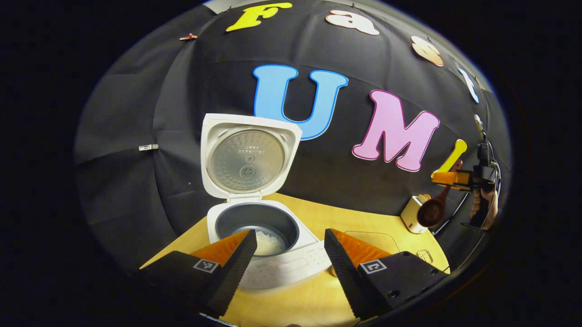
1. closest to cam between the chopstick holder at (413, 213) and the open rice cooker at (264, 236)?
the open rice cooker
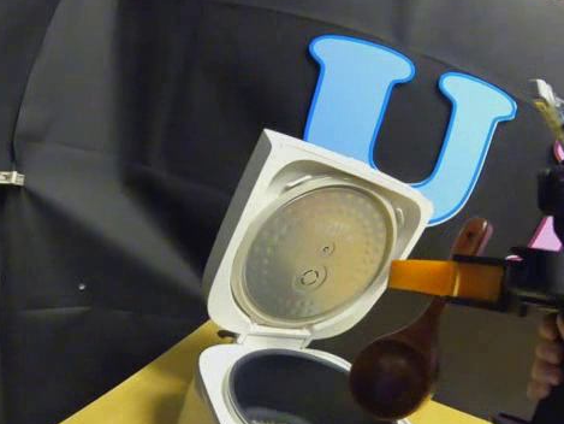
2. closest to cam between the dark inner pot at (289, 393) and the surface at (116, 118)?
the dark inner pot at (289, 393)
